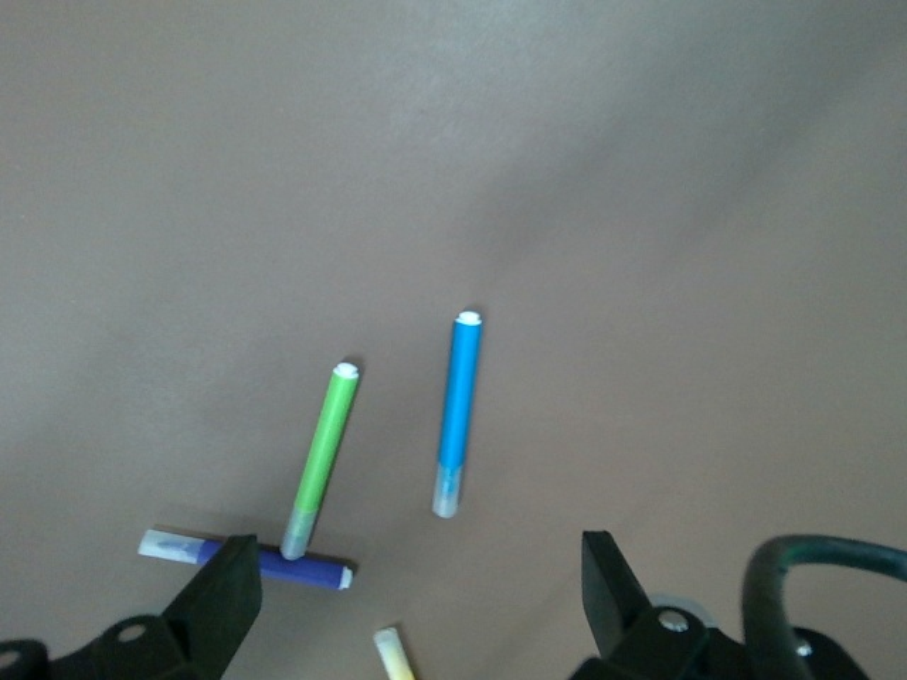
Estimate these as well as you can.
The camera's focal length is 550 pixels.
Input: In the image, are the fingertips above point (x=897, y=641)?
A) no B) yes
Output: B
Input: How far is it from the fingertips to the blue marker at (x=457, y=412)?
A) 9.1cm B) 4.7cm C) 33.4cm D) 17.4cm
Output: D
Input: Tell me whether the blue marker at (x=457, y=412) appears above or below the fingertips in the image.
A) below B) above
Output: B
